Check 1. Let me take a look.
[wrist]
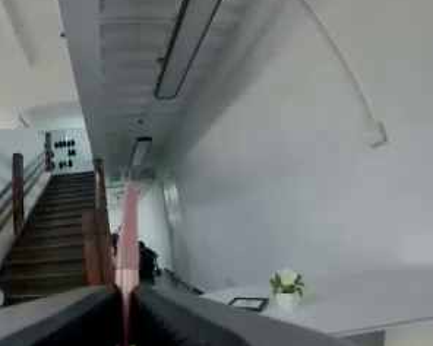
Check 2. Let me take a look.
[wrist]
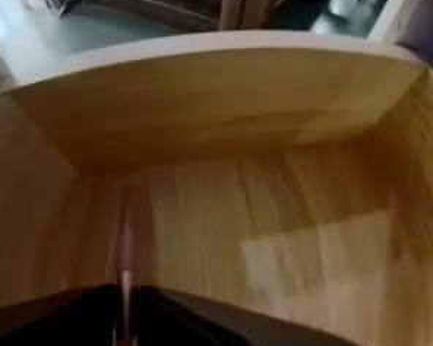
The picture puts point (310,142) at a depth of 0.2 meters.
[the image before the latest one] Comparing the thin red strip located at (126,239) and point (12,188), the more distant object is point (12,188).
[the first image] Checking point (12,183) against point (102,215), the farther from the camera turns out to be point (12,183).
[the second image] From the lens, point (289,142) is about 0.2 meters away.
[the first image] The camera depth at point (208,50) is 2.1 meters.
